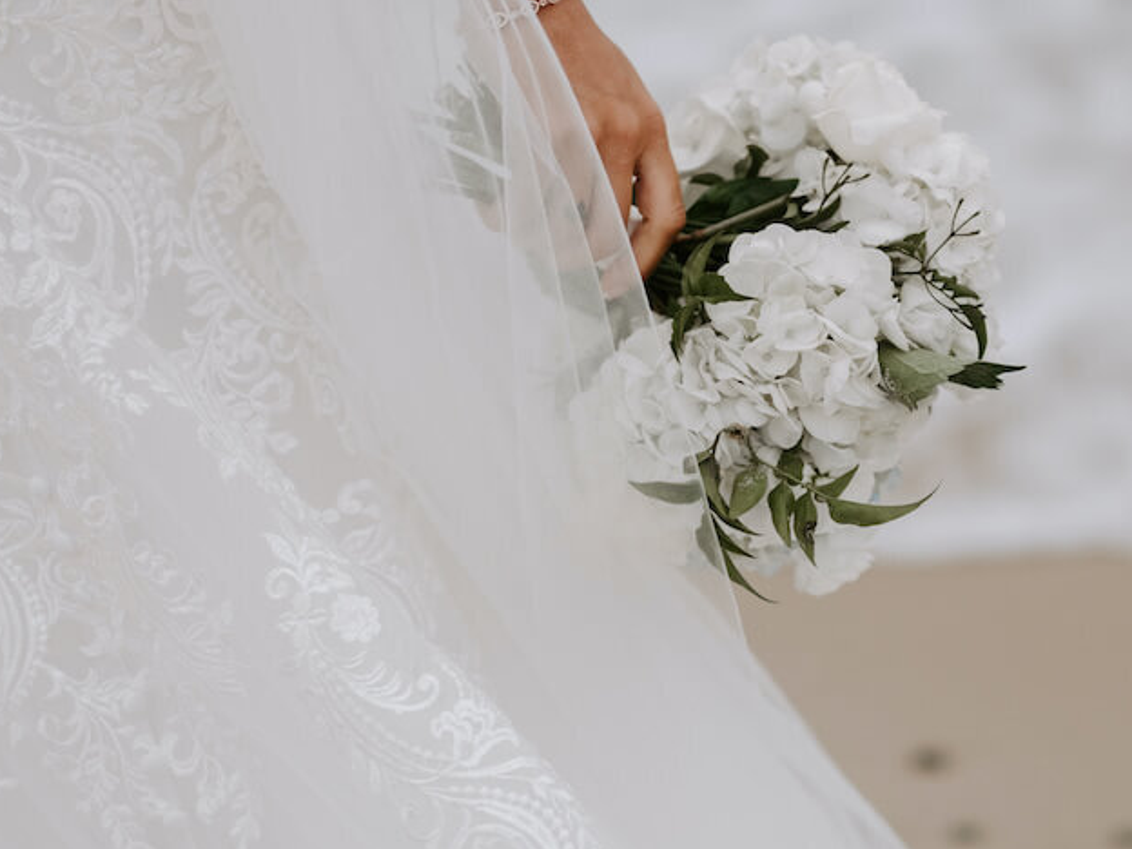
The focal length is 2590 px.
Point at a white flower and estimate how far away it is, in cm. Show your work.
Position in the image: (873, 111)
Edge pixels: (829, 73), (915, 147)
Size in the image = sqrt((915 - 829)**2 + (147 - 73)**2) = 113 px
Real size ~ 5.9 cm
Depth = focal length * real size / size in the image = 2590 * 5.9 / 113 = 135.2 cm
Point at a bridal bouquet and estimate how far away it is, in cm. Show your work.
Position in the image: (804, 307)
Edge pixels: (744, 585), (862, 53)
Size in the image = sqrt((862 - 744)**2 + (585 - 53)**2) = 545 px
Real size ~ 27.2 cm
Depth = focal length * real size / size in the image = 2590 * 27.2 / 545 = 129.3 cm
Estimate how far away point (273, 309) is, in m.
1.245
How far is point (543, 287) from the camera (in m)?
1.240
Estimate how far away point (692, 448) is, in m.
1.253
